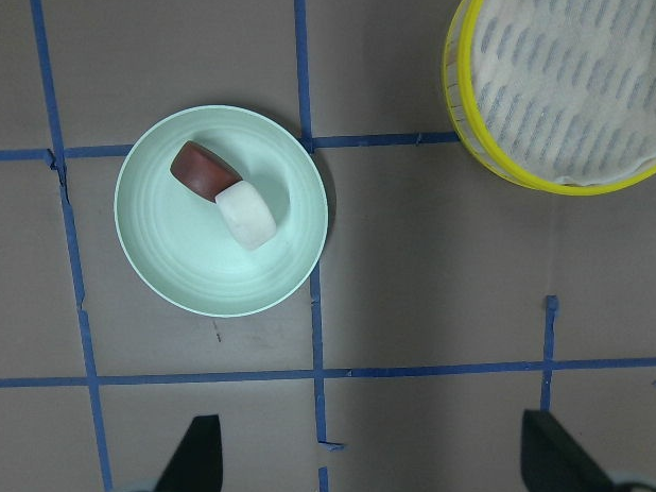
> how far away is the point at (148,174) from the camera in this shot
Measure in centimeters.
About 46.5 cm.
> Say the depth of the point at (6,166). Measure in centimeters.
About 47.8 cm.
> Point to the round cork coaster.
Round cork coaster not visible.
